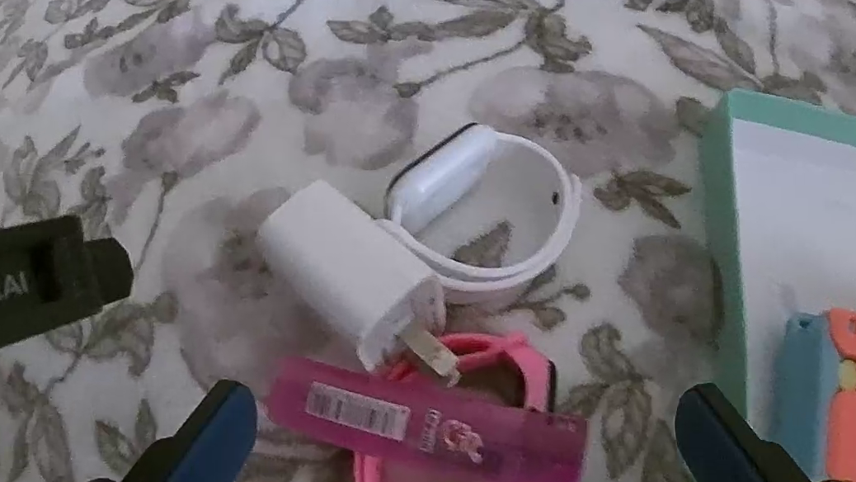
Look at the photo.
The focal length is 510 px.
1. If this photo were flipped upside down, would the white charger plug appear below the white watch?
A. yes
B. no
B. no
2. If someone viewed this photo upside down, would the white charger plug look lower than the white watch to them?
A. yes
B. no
B. no
